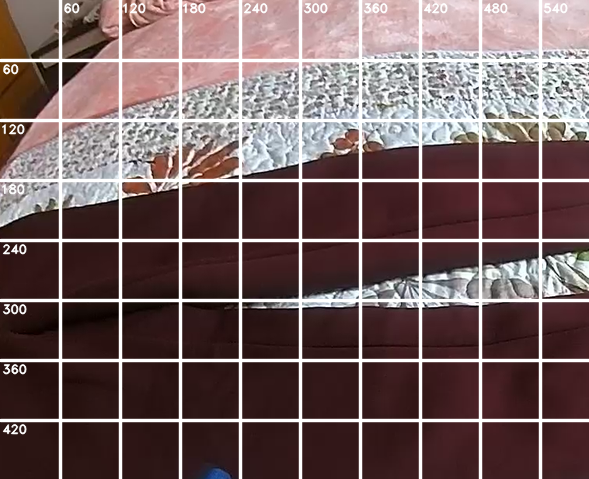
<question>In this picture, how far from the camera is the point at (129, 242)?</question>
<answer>approximately 45.0 centimetres</answer>
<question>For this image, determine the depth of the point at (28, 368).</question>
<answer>approximately 38.5 centimetres</answer>
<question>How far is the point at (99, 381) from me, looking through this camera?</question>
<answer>approximately 35.3 centimetres</answer>
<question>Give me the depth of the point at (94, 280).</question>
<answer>approximately 41.9 centimetres</answer>
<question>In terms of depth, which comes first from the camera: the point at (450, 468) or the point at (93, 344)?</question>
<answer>the point at (450, 468)</answer>
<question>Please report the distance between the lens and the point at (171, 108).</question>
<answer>approximately 67.9 centimetres</answer>
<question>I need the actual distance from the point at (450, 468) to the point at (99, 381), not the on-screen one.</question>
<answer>approximately 27.5 centimetres</answer>
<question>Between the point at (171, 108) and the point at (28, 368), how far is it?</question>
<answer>approximately 42.3 centimetres</answer>
